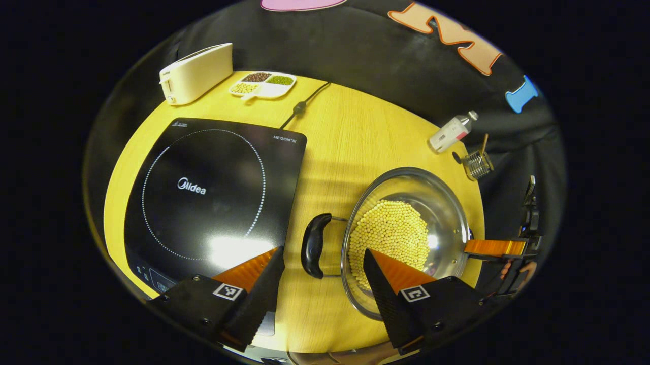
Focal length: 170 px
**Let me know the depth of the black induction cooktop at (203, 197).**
It's roughly 0.146 m from the lens.

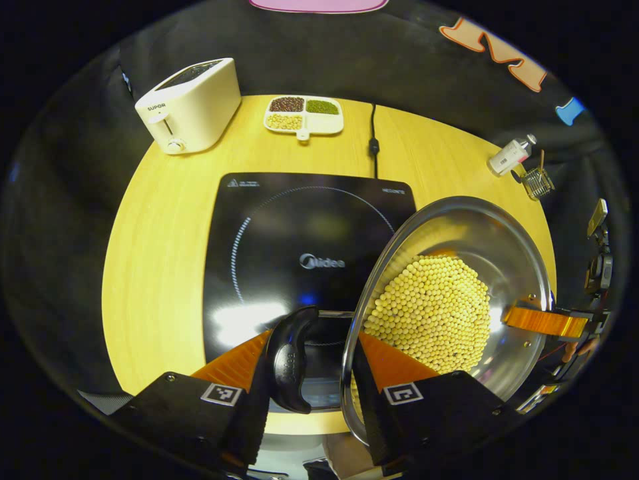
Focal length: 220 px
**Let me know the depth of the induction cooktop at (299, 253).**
It's roughly 0.207 m from the lens.

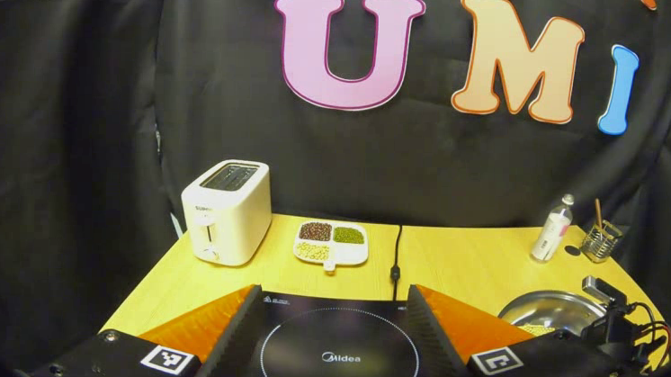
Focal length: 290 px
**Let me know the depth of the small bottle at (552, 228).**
It's roughly 0.490 m from the lens.

